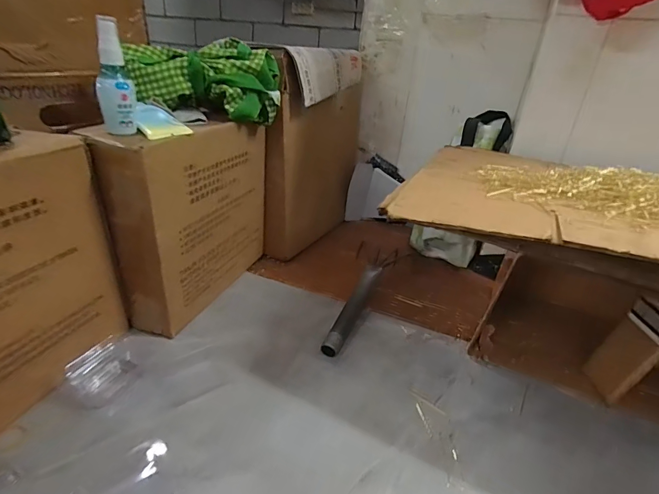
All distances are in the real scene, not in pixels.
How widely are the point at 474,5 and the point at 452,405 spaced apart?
0.755 meters

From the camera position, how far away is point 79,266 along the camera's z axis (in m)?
0.447

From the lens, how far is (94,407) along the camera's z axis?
0.431 m

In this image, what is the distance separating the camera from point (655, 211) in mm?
401

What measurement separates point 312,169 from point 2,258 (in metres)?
0.511

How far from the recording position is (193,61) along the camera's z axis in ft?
1.776

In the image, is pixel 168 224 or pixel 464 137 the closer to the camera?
pixel 168 224

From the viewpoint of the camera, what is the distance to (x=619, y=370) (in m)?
0.486

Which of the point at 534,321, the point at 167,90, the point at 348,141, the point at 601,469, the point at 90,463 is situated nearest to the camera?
the point at 90,463

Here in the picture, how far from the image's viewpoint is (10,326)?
0.389 meters

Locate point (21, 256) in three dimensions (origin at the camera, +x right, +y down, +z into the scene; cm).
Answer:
(-31.0, 0.9, 38.3)

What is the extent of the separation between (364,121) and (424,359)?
2.063 feet

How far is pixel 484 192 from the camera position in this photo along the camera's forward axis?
470 millimetres

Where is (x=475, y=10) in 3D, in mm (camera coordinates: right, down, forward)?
(294, -477, 765)

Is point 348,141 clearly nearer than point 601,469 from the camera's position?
No

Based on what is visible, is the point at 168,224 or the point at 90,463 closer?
the point at 90,463

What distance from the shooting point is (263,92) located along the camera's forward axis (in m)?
0.574

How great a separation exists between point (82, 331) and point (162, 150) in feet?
0.800

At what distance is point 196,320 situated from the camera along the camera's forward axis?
1.911 feet

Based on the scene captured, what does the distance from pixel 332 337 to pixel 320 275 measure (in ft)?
0.931

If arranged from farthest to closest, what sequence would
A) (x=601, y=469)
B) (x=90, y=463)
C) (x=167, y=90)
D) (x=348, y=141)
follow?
1. (x=348, y=141)
2. (x=167, y=90)
3. (x=601, y=469)
4. (x=90, y=463)

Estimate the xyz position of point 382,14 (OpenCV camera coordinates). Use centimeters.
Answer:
(11.7, -51.3, 83.7)

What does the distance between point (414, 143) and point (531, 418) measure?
2.075 feet
